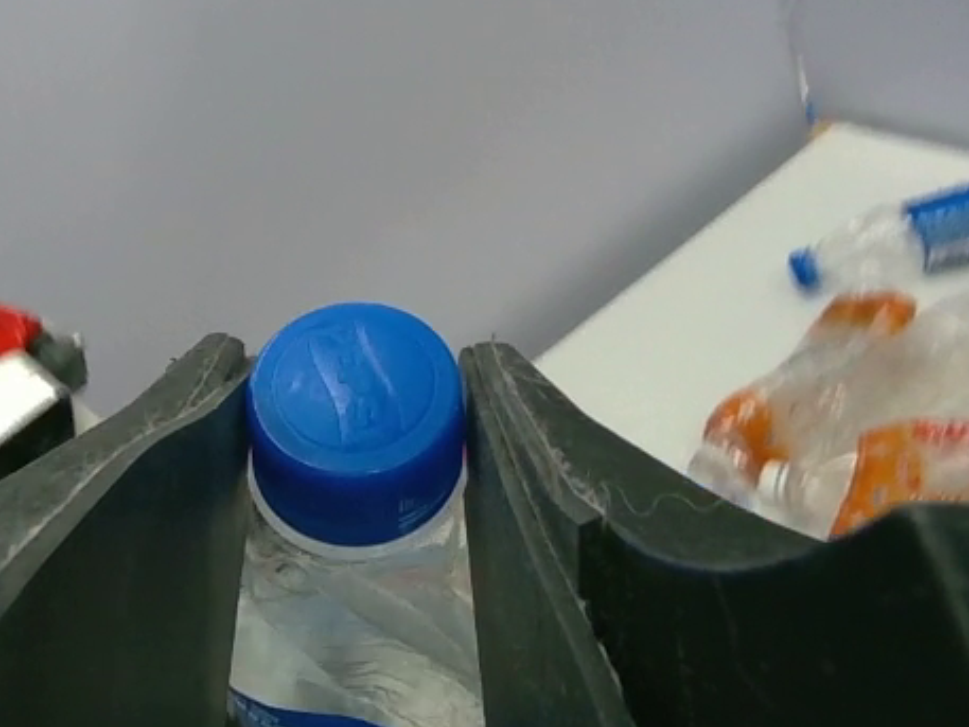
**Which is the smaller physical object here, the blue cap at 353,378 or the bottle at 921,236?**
The blue cap.

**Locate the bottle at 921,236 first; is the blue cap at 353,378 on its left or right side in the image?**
Left.

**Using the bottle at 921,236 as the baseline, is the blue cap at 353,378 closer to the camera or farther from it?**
Closer.

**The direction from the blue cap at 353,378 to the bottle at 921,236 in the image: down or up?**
Up.

